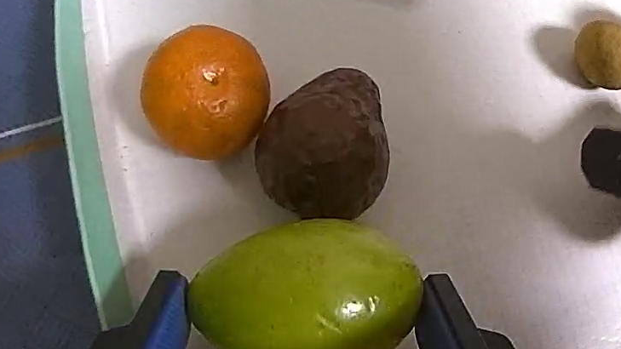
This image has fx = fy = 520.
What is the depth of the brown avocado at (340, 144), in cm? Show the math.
Physical span ≈ 3.3 cm
Edge pixels: (255, 144), (388, 144)
Span in the image = 388 − 255 = 133 px
Distance from the camera = focal length × physical span / span in the image = 520 × 3.3 / 133 = 12.9 cm
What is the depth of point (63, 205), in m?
0.145
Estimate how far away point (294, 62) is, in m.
0.165
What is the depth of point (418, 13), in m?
0.176
